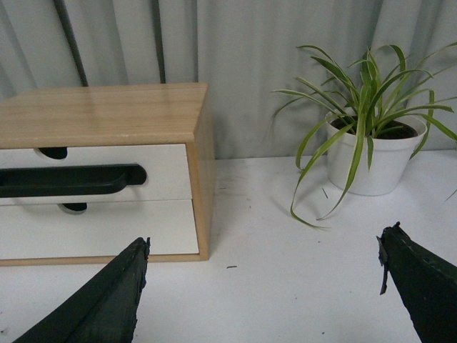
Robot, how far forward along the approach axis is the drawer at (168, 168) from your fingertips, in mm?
230 mm
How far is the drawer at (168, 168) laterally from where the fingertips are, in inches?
Left: 3.3 in
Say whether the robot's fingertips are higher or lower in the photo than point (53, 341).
Higher
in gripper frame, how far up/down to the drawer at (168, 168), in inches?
Down: 3.8 in
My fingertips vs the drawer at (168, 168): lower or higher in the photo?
Lower
